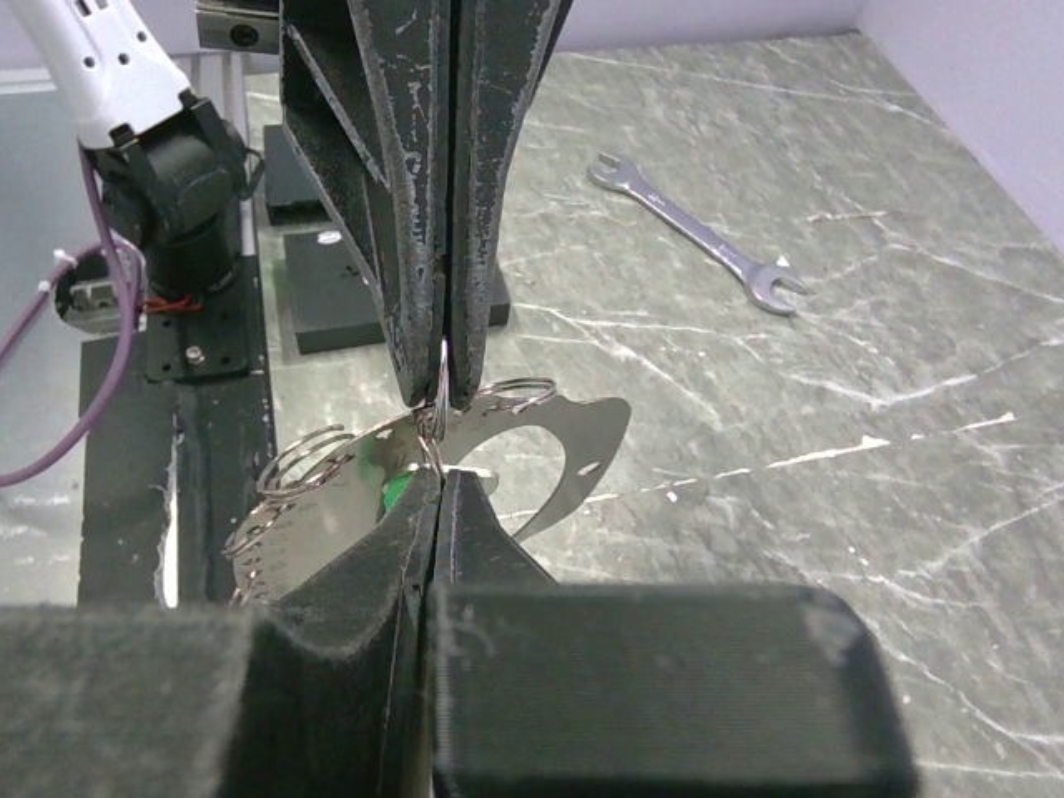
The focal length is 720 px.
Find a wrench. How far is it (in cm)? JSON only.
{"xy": [760, 275], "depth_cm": 60.0}
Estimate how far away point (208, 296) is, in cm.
53.6
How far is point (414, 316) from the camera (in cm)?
12.8
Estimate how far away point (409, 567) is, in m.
0.09
